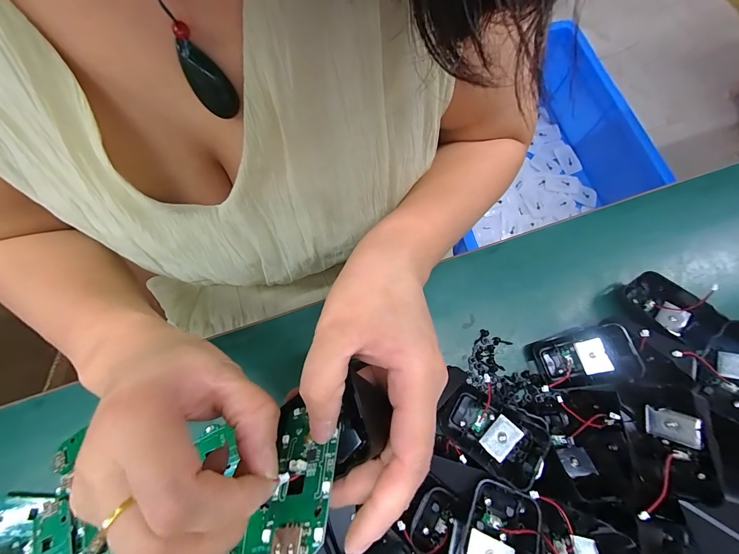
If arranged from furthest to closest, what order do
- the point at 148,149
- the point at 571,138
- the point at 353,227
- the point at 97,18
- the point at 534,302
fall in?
the point at 571,138, the point at 534,302, the point at 353,227, the point at 148,149, the point at 97,18

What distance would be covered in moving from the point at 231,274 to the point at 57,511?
9.53 inches

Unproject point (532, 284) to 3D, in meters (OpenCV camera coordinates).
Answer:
(0.161, 0.007, 0.308)

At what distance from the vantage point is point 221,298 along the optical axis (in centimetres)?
32.5

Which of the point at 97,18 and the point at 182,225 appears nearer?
the point at 97,18

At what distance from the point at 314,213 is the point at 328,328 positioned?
0.074 metres

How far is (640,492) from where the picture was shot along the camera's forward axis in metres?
0.216

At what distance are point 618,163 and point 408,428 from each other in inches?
30.09

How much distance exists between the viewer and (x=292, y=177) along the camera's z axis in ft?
0.531

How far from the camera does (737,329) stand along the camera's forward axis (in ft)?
0.785

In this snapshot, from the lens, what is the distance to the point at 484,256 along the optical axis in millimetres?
316

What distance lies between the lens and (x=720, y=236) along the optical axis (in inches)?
12.35

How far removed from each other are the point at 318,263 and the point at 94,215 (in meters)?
0.131

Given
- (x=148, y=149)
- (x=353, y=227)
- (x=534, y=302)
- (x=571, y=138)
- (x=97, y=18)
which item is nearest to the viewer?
(x=97, y=18)

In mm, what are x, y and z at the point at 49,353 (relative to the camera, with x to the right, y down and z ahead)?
(-790, 189, 771)

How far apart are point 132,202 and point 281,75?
3.82 inches

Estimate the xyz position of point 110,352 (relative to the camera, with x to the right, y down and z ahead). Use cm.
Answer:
(-13.6, 4.0, 16.4)

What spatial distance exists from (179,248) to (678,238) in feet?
1.453

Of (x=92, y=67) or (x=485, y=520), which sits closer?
(x=92, y=67)

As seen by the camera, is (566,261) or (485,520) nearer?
(485,520)

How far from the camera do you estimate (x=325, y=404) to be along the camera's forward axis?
0.137m

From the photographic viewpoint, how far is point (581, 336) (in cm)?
27.1

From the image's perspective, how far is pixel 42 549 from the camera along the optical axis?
0.761 feet
